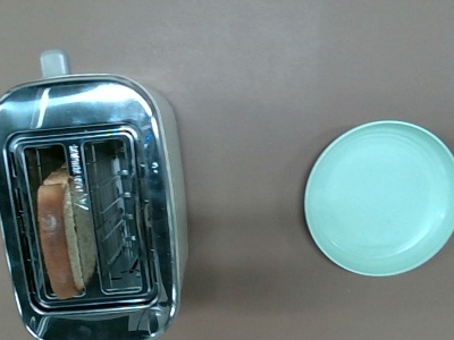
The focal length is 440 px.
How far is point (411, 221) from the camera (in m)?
0.570
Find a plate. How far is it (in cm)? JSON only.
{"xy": [384, 192], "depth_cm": 56.4}
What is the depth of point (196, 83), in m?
0.544
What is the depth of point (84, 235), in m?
0.374
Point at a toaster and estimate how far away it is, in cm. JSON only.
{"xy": [86, 158], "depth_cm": 38.1}
